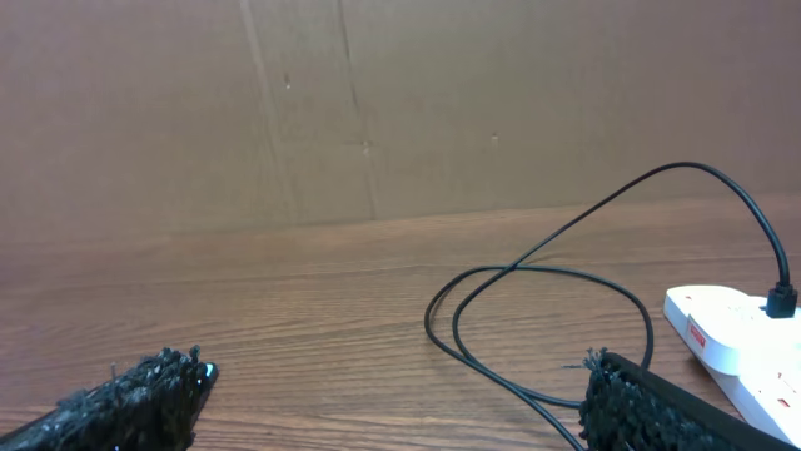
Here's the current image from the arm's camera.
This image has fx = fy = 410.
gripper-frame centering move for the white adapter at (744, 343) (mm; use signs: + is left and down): [-222, 106]
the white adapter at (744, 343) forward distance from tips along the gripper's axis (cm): 13.3
